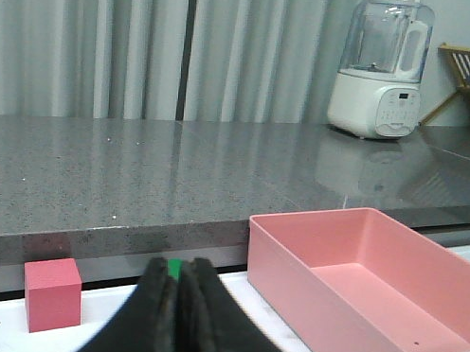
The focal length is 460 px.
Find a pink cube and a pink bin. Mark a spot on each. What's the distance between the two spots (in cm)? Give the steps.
Pink cube: at (52, 282), depth ~ 54.3 cm
Pink bin: at (388, 307), depth ~ 68.0 cm
Difference in the image plane ~ 45.5 cm
Depth difference = 68.0 - 54.3 = 13.7 cm
Distance = sqrt(difference in the image plane**2 + depth difference**2) = sqrt(45.5**2 + 13.7**2) = 47.5 cm
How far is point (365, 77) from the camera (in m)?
1.255
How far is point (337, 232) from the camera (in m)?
0.744
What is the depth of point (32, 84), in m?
1.126
